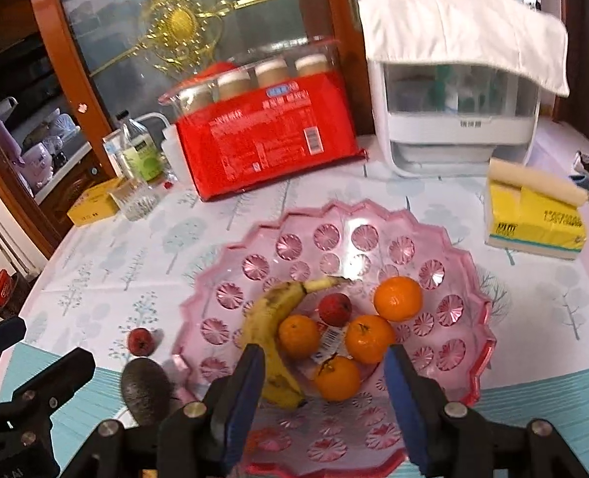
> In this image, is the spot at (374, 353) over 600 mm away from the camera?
nope
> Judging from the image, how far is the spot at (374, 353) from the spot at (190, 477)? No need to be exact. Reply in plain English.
I get 216 mm.
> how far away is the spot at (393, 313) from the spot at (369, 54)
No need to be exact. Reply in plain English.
286 mm
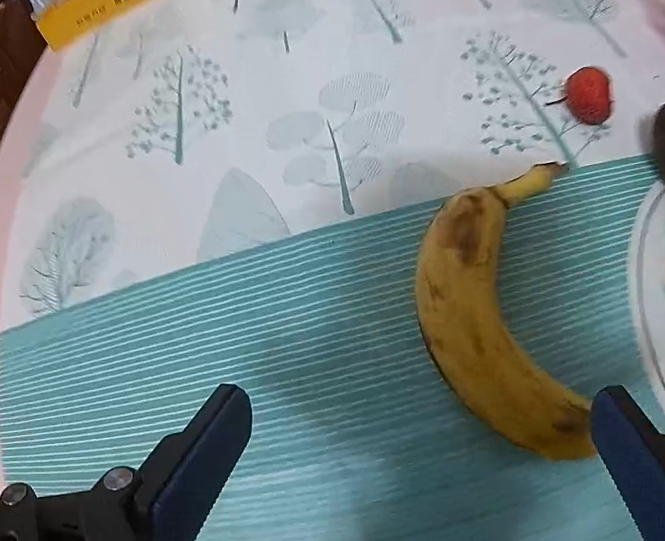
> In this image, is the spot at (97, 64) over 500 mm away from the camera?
nope
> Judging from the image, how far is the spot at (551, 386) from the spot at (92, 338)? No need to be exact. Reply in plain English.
I get 242 mm.
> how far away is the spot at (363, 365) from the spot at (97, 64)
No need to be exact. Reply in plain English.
384 mm
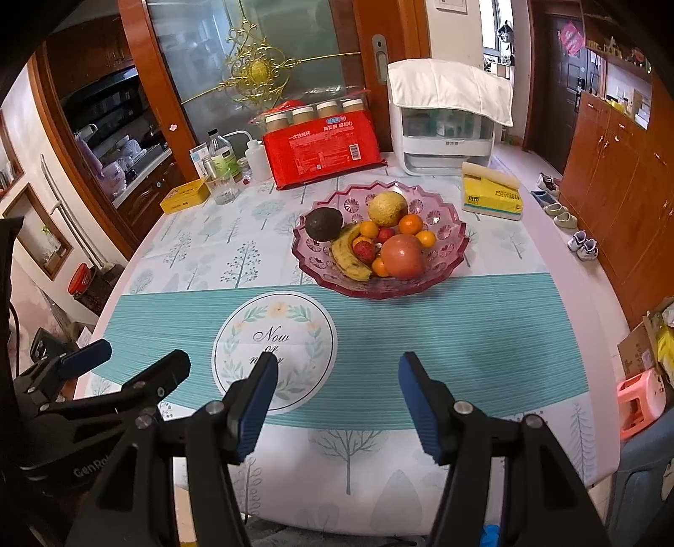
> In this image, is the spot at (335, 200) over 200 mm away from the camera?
yep
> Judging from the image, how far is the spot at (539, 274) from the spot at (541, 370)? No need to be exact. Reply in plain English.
I get 186 mm.
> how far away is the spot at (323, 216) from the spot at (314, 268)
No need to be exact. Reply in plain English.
87 mm
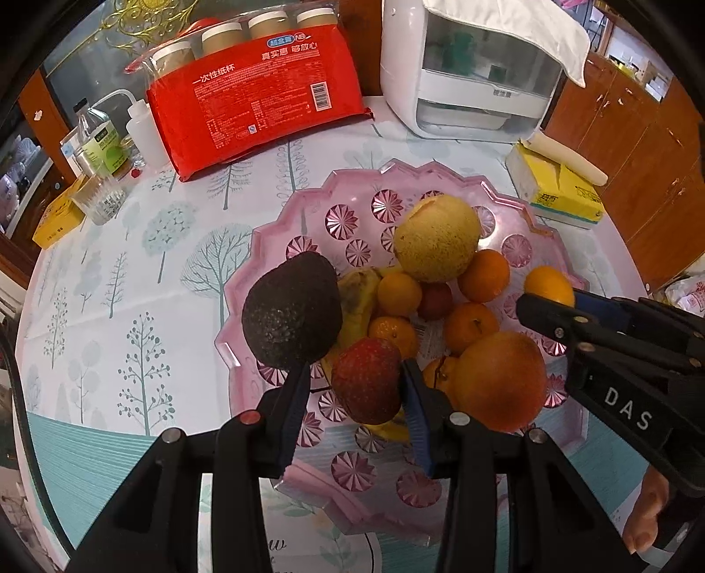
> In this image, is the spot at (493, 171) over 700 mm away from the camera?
nope
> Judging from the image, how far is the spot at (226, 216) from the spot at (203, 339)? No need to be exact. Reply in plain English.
I get 144 mm.
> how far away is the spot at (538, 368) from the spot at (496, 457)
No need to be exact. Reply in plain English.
96 mm
